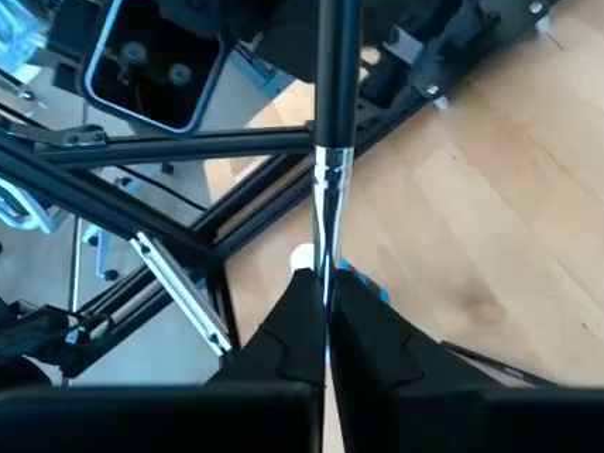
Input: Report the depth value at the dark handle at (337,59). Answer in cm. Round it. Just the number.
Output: 8
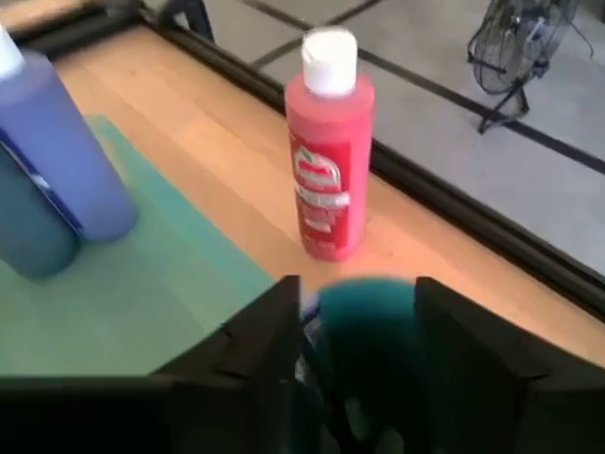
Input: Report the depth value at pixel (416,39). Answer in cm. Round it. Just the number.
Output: 204
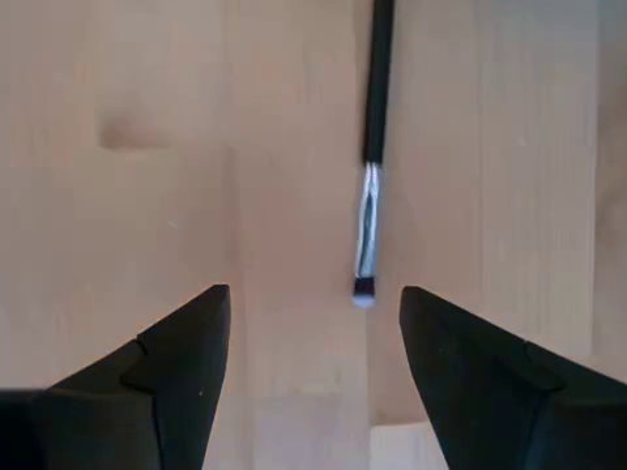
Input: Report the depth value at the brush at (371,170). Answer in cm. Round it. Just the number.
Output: 16
